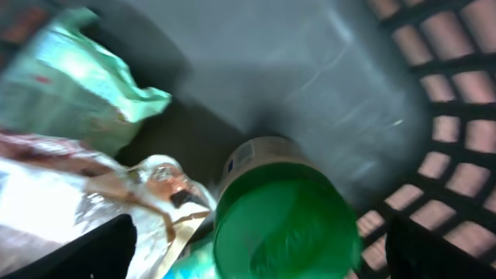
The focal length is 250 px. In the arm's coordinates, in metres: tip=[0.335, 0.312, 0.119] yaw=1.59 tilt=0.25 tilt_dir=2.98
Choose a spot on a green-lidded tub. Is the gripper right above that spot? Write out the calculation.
Green-lidded tub: pixel (287, 228)
Going straight down, the gripper lands at: (245, 216)
Gap right in the image ≈ 0.018 m
Gap up in the image ≈ -0.004 m
Image right, in the arm's axes = (cos(yaw), sin(yaw)) = (cos(1.59), sin(1.59)) = (-0.019, 1.000)
Image up, in the arm's axes = (-sin(yaw), cos(yaw)) = (-1.000, -0.019)
Move = gap right * image right + gap up * image up = 0.018 * (-0.019, 1.000) + (-0.004) * (-1.000, -0.019) = (0.004, 0.018) m
New position = tip + move = (0.335, 0.312) + (0.004, 0.018) = (0.339, 0.330) m
Distance to move = sqrt(0.004^2 + 0.018^2) = 0.018 m
Lined up (within 0.02 m)? 0.018 < 0.02, so yes
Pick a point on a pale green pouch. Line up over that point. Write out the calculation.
Pale green pouch: pixel (70, 77)
Going straight down, the gripper lands at: (245, 216)
Gap right in the image ≈ -0.096 m
Gap up in the image ≈ 0.058 m
Image right, in the arm's axes = (cos(yaw), sin(yaw)) = (cos(1.59), sin(1.59)) = (-0.019, 1.000)
Image up, in the arm's axes = (-sin(yaw), cos(yaw)) = (-1.000, -0.019)
Move = gap right * image right + gap up * image up = -0.096 * (-0.019, 1.000) + 0.058 * (-1.000, -0.019) = (-0.056, -0.097) m
New position = tip + move = (0.335, 0.312) + (-0.056, -0.097) = (0.279, 0.215) m
Distance to move = sqrt((-0.056)^2 + (-0.097)^2) = 0.112 m
Lined up before moving (within 0.02 m)? 0.112 >= 0.02, so no
